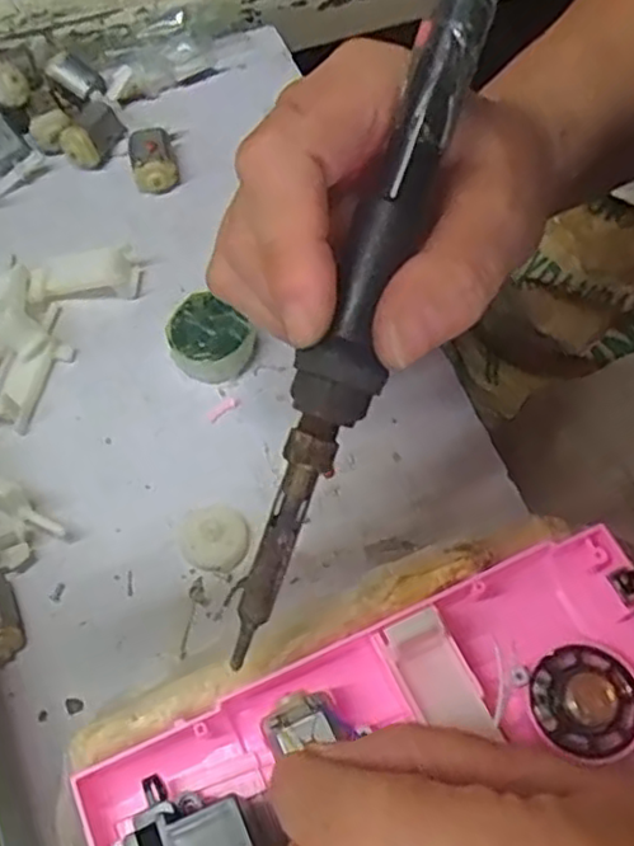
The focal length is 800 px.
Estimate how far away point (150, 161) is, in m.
0.351
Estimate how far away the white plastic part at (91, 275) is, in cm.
33.1
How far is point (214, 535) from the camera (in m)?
0.276
